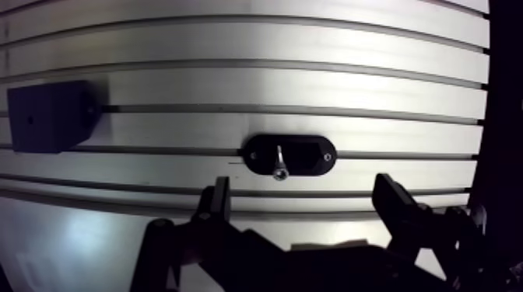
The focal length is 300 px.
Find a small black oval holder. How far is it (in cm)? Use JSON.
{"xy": [307, 154], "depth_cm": 31.7}
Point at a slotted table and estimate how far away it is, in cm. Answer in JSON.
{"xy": [311, 86], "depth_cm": 31.7}
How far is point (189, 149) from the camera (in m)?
0.345
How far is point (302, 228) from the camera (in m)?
0.351
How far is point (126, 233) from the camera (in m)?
0.361
